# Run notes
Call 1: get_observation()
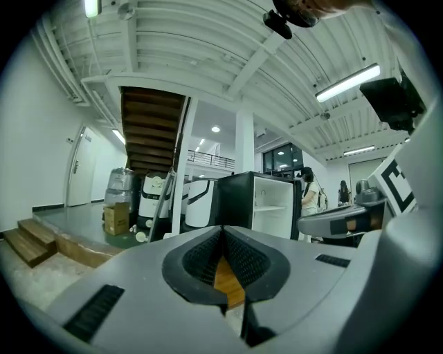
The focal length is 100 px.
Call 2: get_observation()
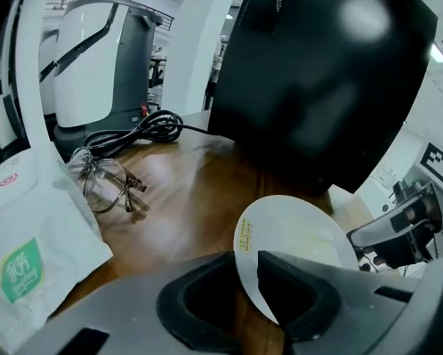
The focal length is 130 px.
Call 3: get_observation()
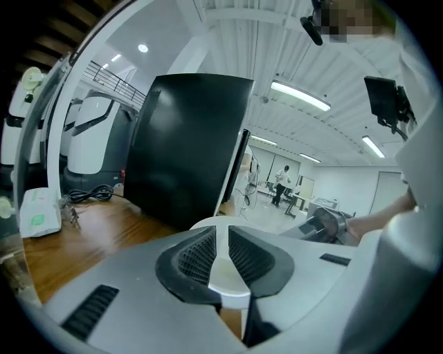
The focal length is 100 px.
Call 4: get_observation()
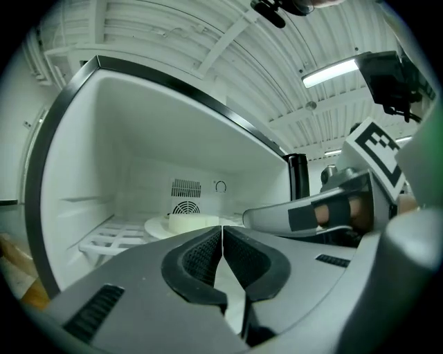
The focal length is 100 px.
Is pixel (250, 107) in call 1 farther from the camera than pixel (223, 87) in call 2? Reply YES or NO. YES.
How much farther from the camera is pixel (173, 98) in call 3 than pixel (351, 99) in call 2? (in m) 0.15 metres.
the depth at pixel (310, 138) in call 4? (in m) 3.47 metres.
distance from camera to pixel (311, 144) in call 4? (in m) 3.83 metres.
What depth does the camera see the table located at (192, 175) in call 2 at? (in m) 0.21 metres.
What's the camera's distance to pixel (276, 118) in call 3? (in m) 3.78 metres.
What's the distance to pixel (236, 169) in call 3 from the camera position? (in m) 0.77 metres.
